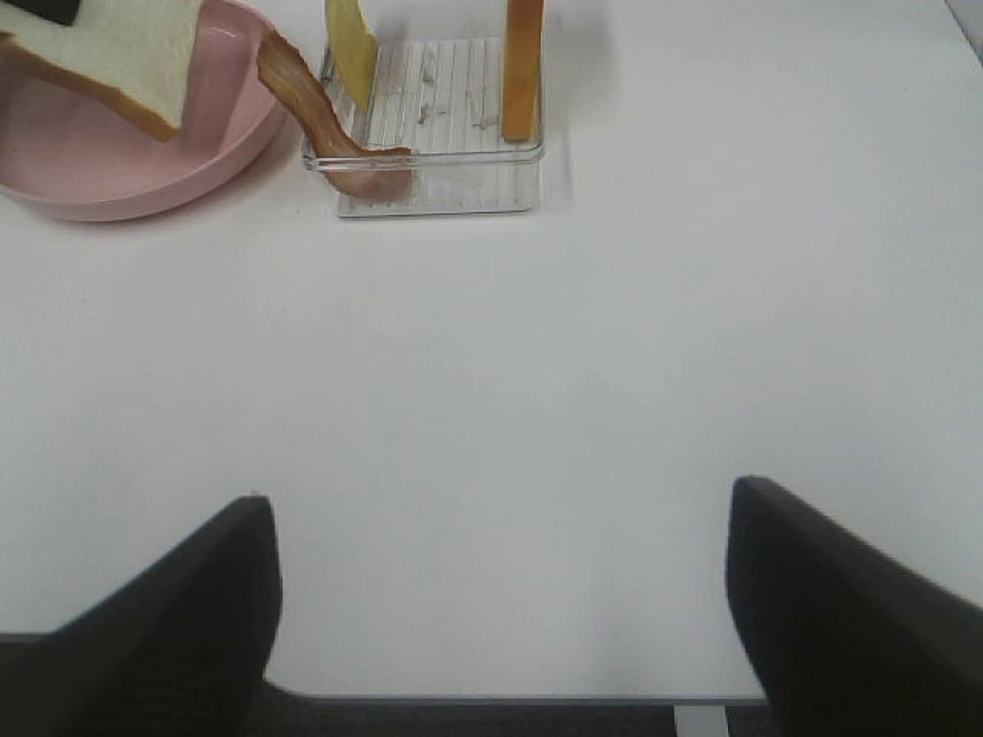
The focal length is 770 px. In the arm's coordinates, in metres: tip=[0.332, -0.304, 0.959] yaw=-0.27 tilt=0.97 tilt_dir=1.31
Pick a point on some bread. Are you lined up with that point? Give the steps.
Bread: pixel (125, 52)
Where the gripper would land if it went straight down: (485, 736)
Error right in the picture ≈ -0.198 m
Error up in the picture ≈ 0.330 m
Picture right, in the arm's axes = (cos(yaw), sin(yaw)) = (cos(-0.27), sin(-0.27)) = (0.964, -0.267)
Picture up, in the arm's axes = (-sin(yaw), cos(yaw)) = (0.267, 0.964)
Move = error right · picture right + error up · picture up = -0.198 · (0.964, -0.267) + 0.330 · (0.267, 0.964) = (-0.103, 0.371) m
New position = tip + move = (0.332, -0.304) + (-0.103, 0.371) = (0.229, 0.067) m
Distance to move = √((-0.103)² + 0.371²) = 0.385 m
Lined up (within 0.02 m)? 0.385 ≥ 0.02, so no
